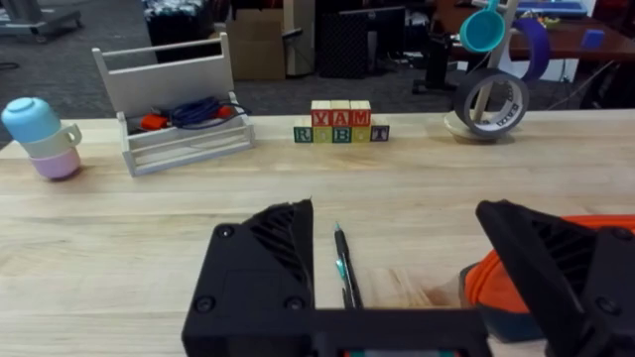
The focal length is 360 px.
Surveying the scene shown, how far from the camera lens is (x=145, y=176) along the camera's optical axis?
514 mm

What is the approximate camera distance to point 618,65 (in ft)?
6.718

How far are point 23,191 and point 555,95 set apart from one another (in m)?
3.233

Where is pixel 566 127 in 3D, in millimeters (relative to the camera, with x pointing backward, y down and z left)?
(-609, -92, -424)

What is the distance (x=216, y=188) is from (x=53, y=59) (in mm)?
4408

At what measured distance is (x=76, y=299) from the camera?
0.347 m

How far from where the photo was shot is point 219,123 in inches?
21.26

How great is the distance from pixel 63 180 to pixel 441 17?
2.753 metres

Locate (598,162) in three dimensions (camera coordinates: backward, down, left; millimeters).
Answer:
(-524, -29, -412)

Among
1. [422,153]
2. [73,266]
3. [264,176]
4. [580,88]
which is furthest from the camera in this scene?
[580,88]

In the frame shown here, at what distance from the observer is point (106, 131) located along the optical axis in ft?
2.044

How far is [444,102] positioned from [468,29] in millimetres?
2411

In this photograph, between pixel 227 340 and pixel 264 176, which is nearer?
pixel 227 340

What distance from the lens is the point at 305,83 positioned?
10.271ft

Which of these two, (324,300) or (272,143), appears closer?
(324,300)

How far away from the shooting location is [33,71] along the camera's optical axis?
3.501 metres

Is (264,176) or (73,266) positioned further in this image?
(264,176)

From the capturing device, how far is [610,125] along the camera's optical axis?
61.3cm

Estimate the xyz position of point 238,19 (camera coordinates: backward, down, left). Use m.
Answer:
(-3.048, -1.374, 0.642)

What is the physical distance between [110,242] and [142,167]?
0.458 feet

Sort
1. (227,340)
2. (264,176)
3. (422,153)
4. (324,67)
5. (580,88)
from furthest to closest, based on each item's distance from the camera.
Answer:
1. (324,67)
2. (580,88)
3. (422,153)
4. (264,176)
5. (227,340)

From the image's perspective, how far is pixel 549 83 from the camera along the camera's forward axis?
9.665 feet

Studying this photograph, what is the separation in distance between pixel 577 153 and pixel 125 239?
63.6 cm
